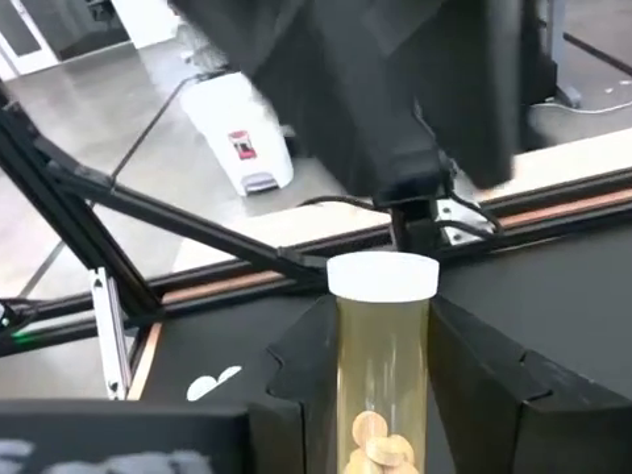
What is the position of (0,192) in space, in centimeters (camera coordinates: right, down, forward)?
(-248.2, -34.7, 346.0)

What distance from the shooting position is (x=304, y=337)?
3.13 inches

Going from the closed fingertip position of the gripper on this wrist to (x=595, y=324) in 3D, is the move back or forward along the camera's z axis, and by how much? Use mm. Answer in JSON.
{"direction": "forward", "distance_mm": 276}

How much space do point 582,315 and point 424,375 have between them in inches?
14.81

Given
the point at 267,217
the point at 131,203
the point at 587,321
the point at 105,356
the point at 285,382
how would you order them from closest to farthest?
1. the point at 285,382
2. the point at 587,321
3. the point at 131,203
4. the point at 105,356
5. the point at 267,217

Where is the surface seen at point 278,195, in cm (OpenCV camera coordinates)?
(-20.2, -22.6, 234.9)

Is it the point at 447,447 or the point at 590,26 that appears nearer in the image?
the point at 447,447

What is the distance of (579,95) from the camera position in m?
2.297

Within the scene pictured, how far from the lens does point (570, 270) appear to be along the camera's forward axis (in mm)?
439

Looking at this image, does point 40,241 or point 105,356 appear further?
point 40,241

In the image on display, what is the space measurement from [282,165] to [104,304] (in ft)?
6.350

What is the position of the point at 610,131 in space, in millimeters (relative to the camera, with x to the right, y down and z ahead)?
(1424, -513, 1978)

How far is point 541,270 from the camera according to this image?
0.450 meters

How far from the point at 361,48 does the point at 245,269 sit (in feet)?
1.654

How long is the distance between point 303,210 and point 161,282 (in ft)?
0.746

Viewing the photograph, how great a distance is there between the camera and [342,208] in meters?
0.630

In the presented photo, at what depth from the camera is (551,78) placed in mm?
2263

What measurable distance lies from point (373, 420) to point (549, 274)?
42.0 cm

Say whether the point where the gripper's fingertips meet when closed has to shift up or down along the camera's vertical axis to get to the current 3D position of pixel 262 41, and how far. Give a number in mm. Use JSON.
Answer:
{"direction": "up", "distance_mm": 61}

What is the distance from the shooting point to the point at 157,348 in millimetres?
528

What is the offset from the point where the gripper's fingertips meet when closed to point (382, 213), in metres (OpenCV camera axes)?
(0.077, -0.051, 0.483)

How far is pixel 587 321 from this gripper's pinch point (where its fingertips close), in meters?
0.376

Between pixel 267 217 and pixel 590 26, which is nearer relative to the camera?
pixel 267 217

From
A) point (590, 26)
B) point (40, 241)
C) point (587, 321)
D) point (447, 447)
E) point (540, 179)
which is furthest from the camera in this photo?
point (590, 26)

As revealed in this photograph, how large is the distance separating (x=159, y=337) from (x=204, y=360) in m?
0.086

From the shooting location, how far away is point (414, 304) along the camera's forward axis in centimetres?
9.5

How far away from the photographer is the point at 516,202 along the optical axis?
515mm
